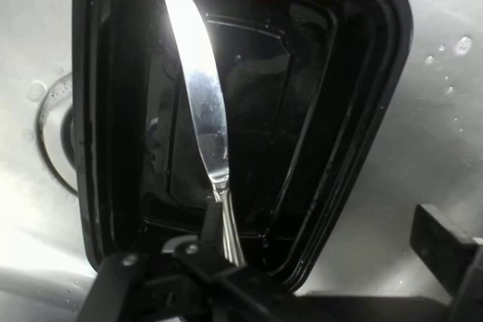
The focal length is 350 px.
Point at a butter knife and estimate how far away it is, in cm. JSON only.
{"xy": [208, 109], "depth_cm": 20.1}
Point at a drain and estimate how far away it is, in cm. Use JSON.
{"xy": [56, 133], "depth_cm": 22.9}
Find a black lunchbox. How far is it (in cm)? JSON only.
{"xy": [354, 117], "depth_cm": 18.8}
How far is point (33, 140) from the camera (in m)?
0.23
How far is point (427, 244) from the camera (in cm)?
14.9
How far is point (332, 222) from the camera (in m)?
0.22
